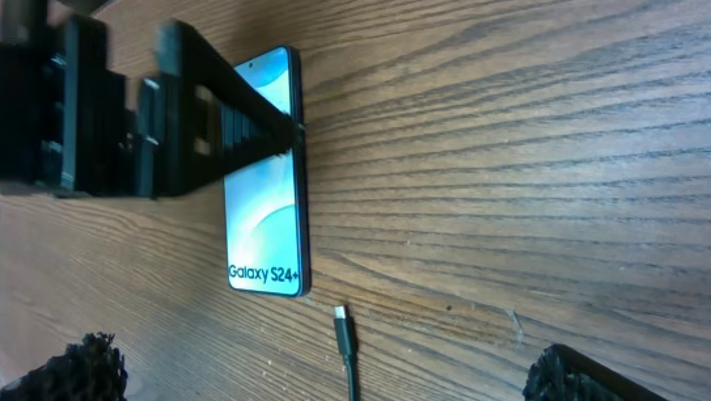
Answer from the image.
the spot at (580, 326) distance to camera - 17.3 centimetres
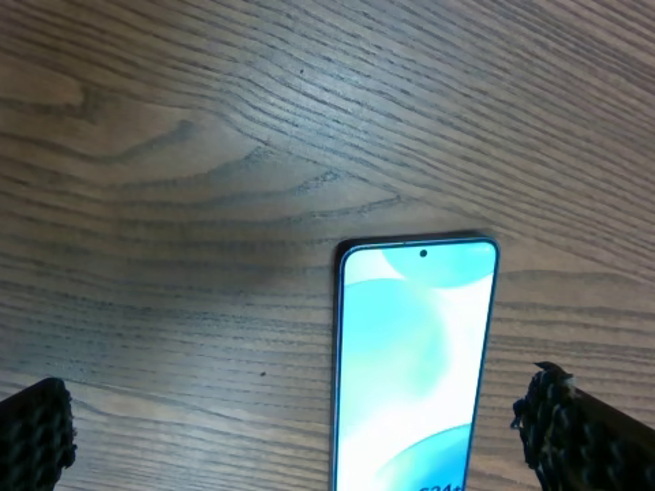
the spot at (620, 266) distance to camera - 24.2 centimetres
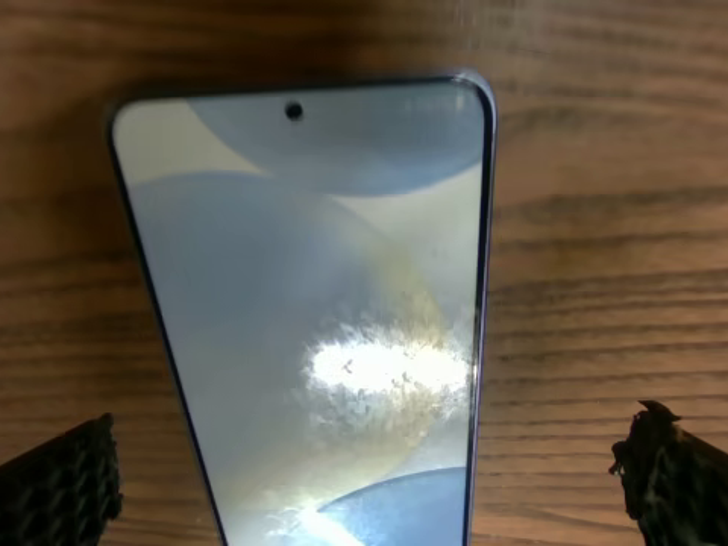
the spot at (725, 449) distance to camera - 14.3 centimetres
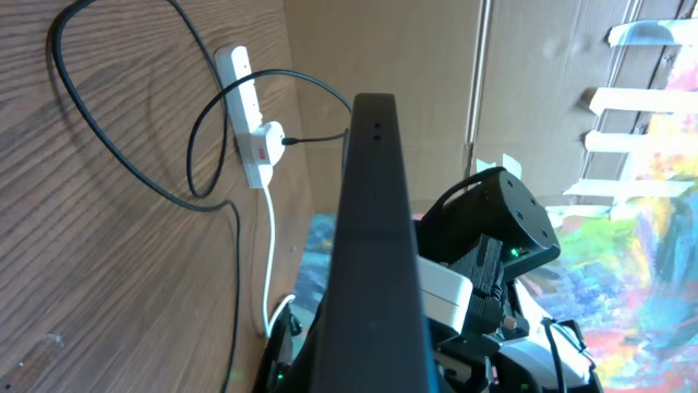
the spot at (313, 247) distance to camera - 111.5 centimetres
